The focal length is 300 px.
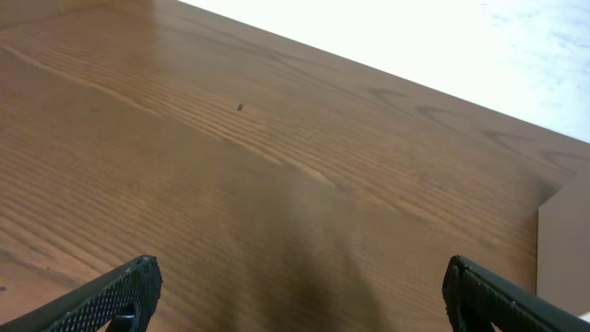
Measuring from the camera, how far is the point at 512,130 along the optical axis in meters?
0.518

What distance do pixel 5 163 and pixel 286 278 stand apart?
27.4 centimetres

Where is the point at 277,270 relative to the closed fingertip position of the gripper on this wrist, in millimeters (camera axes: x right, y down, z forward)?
(-16, 53, 153)

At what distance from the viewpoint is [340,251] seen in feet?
0.899

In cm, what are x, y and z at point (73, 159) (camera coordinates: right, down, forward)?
(-21.8, -0.7, 28.9)

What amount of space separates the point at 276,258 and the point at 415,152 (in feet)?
0.843

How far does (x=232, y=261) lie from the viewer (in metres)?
0.247

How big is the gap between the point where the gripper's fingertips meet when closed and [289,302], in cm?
15.4

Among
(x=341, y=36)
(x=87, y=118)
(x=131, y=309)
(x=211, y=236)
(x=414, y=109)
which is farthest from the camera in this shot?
(x=341, y=36)

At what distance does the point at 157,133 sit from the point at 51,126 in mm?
104

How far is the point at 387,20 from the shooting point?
20.97 inches

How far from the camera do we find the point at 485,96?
1.816 feet

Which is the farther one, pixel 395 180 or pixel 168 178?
pixel 395 180

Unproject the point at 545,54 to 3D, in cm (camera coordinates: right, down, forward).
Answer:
(40.6, -18.3, 48.5)

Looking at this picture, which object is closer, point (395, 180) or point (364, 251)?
point (364, 251)

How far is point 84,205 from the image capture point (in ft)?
0.840

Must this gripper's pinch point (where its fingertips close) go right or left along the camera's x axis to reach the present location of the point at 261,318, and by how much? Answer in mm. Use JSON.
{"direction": "left", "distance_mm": 25}

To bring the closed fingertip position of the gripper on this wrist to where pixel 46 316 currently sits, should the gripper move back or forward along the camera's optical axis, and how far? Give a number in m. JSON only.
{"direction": "back", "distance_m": 0.036}

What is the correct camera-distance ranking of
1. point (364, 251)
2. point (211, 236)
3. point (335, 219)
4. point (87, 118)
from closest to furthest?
point (211, 236) → point (364, 251) → point (335, 219) → point (87, 118)

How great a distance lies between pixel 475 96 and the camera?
1.836 feet

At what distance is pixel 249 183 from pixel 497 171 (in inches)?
13.63

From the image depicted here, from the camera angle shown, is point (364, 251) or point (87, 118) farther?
point (87, 118)

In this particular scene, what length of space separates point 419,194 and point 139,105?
355mm

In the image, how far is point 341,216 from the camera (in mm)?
304

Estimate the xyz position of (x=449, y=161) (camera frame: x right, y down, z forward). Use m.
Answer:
(0.210, -0.006, 0.411)

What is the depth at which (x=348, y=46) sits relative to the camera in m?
0.584

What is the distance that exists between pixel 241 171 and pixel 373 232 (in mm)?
150
